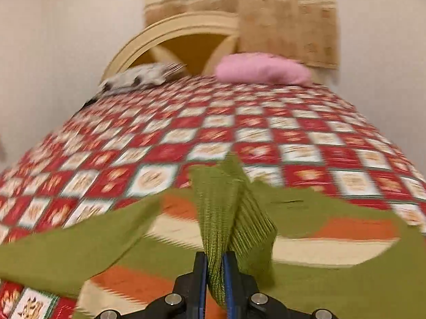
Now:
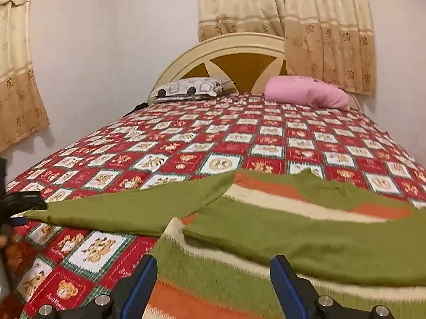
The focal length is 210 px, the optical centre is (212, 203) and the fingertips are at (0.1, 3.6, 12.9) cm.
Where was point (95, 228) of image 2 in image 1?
[26, 284]
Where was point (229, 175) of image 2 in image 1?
[156, 200]
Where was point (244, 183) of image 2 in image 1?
[175, 210]
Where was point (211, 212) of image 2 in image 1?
[132, 264]
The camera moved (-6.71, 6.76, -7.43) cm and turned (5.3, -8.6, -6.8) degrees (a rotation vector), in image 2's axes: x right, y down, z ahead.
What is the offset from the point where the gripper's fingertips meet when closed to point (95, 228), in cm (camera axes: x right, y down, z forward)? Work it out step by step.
Match in image 1: (26, 284)
Lens distortion: too large to triangulate
Depth by eye: about 30.1 cm
Right of the camera: about -19.0 cm
Down from the camera: about 4.1 cm
Offset = (right, down, depth) - fingertips = (-19.0, 4.1, 30.1) - (0.1, 3.6, 12.9) = (-19.1, 0.5, 17.2) cm
Between the fingers? no
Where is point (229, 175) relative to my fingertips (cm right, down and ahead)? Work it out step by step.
Match in image 1: (156, 200)
Lens distortion: small
With the camera's turn undone = (156, 200) rotated by (-5.3, 8.6, 6.8) degrees = (188, 215)
Shift in x = 188 - 229 = -41 px
Pixels from centre = 188 - 212 = -24 px
Depth = (focal length * move right - pixels from centre * move ahead) / shift = (210 * (-6.71) - (-24) * (-7.43)) / (-41) = (-1409.1 - 178.32) / (-41) = -1587.42 / (-41) = 38.7 cm
Right of the camera: about 3.0 cm
Down from the camera: about -5.1 cm
Offset = (right, down, depth) - fingertips = (3.0, -5.1, 38.7) - (0.1, 3.6, 12.9) = (2.9, -8.7, 25.8) cm
Between the fingers? no
